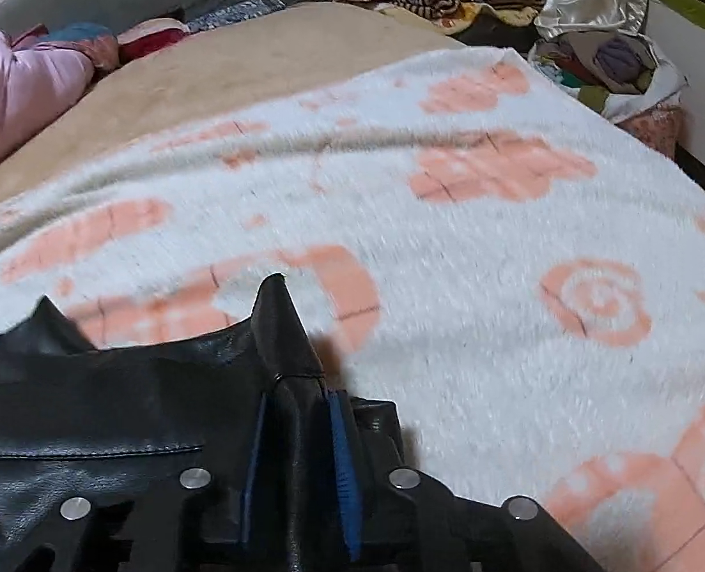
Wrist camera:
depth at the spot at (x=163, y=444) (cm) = 11.9
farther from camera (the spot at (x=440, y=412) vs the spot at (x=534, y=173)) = spot at (x=534, y=173)
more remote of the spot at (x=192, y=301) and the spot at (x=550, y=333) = spot at (x=192, y=301)
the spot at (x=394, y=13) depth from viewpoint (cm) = 105.5
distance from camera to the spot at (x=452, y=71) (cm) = 39.9
